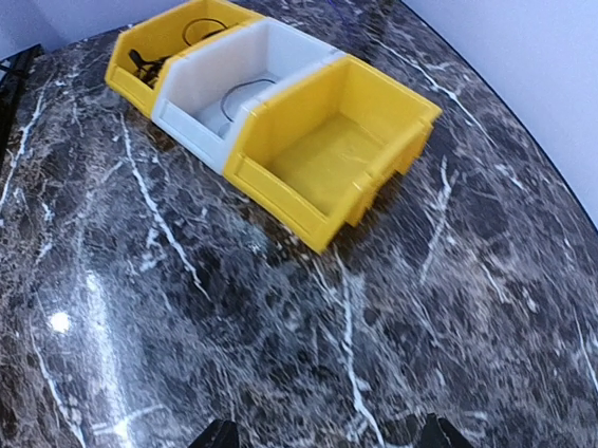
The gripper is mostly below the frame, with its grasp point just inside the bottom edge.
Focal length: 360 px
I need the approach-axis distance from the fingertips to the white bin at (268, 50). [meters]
0.41 m
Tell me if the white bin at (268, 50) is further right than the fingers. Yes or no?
no
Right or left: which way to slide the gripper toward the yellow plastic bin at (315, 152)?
left
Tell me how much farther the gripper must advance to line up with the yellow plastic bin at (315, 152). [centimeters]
32 cm
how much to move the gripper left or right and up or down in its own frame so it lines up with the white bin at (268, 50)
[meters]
left by 0.08 m; up by 0.14 m
